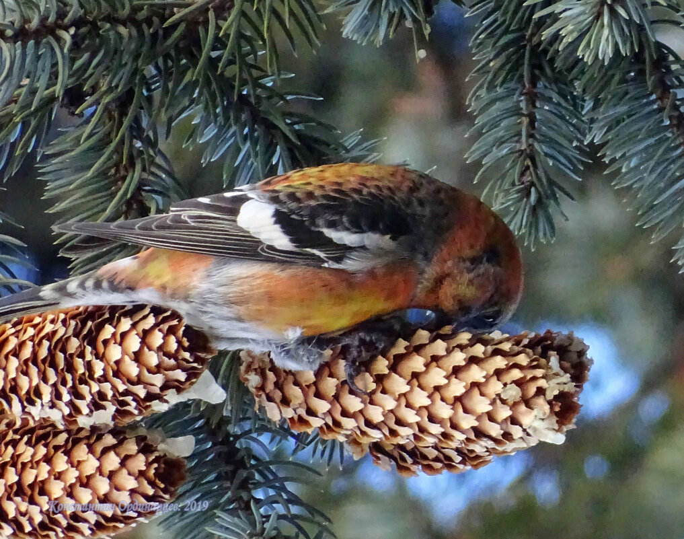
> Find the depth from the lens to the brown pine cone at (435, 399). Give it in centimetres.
20.1 centimetres
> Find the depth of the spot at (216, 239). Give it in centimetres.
23.5 centimetres
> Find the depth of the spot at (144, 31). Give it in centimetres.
21.6 centimetres
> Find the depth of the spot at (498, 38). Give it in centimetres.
24.1 centimetres
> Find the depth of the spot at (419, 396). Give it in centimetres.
20.3 centimetres
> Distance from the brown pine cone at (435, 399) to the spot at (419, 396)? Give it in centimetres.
0.4 centimetres
